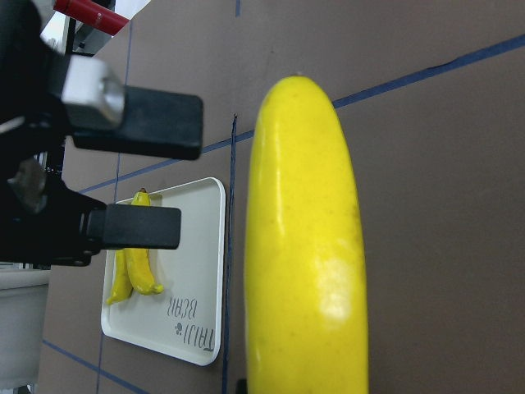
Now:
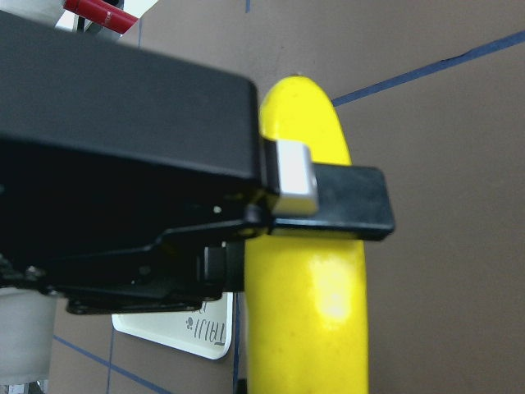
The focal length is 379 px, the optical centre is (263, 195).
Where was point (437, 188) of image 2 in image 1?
[424, 195]
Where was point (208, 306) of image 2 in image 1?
[197, 312]
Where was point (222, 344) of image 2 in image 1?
[211, 350]
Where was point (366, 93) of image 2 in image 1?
[354, 100]
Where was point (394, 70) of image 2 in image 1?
[381, 76]
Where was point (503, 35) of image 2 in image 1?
[489, 44]
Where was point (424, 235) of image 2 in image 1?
[411, 243]
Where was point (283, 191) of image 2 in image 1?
moved
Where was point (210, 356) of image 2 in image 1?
[199, 362]
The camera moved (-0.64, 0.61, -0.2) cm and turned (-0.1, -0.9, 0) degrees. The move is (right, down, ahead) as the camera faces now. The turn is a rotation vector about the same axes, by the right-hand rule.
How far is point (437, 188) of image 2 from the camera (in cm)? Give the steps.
Same point in image 1: (424, 195)
Lens distortion: small
Without the rotation = (424, 195) rotated by (0.1, 0.9, 0) degrees = (431, 194)
Parallax in x = 431 - 437 = -6 px, too small to triangulate
Depth: about 34.6 cm
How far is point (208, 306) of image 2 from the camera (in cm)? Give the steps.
Same point in image 1: (197, 312)
Lens distortion: small
Without the rotation = (197, 312) rotated by (0.1, 0.9, 0) degrees = (203, 311)
Parallax in x = 203 - 208 = -5 px, too small to triangulate
Depth: about 56.3 cm
